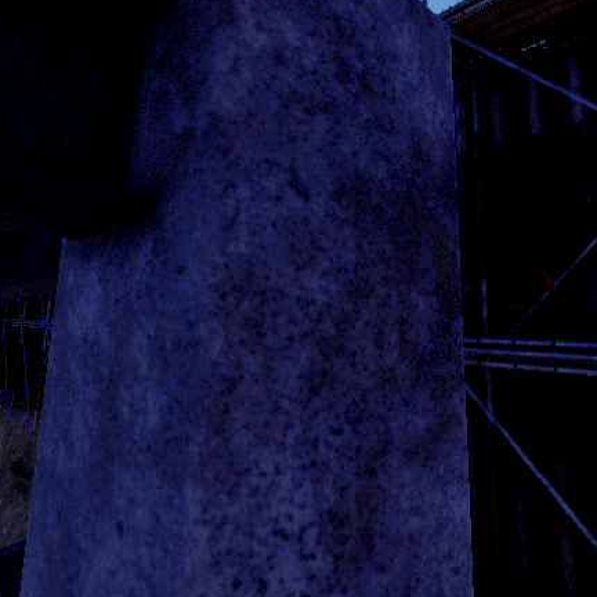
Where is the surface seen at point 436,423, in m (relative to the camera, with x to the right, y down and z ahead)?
(0.24, 0.22, 0.83)

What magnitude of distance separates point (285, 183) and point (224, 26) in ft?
0.70

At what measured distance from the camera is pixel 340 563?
0.65 m

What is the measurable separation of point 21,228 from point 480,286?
6.39 metres

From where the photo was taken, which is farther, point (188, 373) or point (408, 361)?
point (408, 361)

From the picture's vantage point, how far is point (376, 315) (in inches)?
28.5

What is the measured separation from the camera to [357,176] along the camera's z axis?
70 centimetres

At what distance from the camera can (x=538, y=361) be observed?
18.6 ft

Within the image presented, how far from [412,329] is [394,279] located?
98mm

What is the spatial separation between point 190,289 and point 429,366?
0.49m

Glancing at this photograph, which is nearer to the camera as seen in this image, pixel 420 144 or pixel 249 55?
pixel 249 55

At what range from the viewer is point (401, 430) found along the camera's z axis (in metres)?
0.76

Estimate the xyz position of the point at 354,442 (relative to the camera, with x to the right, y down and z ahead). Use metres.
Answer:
(0.08, 0.21, 0.68)

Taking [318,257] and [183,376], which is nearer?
[183,376]

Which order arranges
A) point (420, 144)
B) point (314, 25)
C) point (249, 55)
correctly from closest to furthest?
point (249, 55) < point (314, 25) < point (420, 144)

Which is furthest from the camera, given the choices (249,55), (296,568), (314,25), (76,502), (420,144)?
(420,144)

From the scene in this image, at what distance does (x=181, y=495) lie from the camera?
20.0 inches

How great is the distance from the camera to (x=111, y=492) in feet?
2.11

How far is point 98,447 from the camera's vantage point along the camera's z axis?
2.27 ft

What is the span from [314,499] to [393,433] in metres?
0.19

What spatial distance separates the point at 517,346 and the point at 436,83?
416 cm

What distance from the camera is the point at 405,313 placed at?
780mm

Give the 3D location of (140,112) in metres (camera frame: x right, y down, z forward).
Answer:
(-0.26, -0.31, 0.69)
